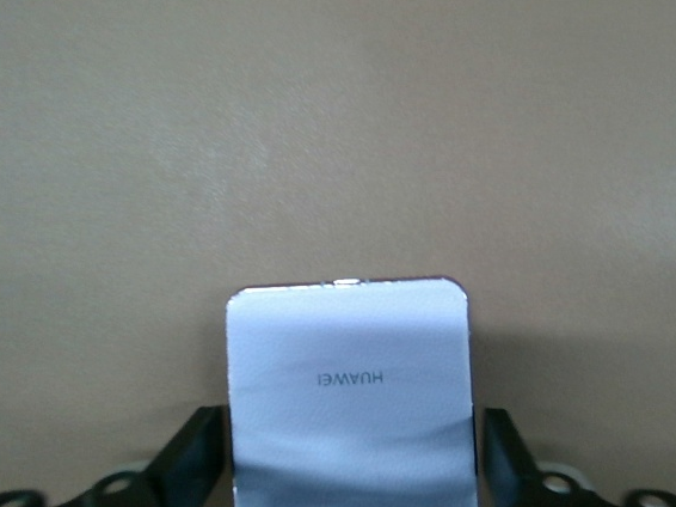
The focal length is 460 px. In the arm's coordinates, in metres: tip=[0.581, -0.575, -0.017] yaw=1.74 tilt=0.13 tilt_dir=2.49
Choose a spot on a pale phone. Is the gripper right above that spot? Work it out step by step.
Pale phone: at (350, 402)
Going straight down, the gripper lands at: (353, 420)
Gap right in the image ≈ -0.001 m
Gap up in the image ≈ 0.017 m
Image right, in the arm's axes = (cos(yaw), sin(yaw)) = (cos(1.74), sin(1.74)) = (-0.168, 0.986)
Image up, in the arm's axes = (-sin(yaw), cos(yaw)) = (-0.986, -0.168)
Move = gap right × image right + gap up × image up = -0.001 × (-0.168, 0.986) + 0.017 × (-0.986, -0.168) = (-0.017, -0.004) m
New position = tip + move = (0.581, -0.575) + (-0.017, -0.004) = (0.564, -0.579) m
Length of the move = √((-0.017)² + (-0.004)²) = 0.017 m
Lined up (within 0.02 m)? 0.017 < 0.02, so yes
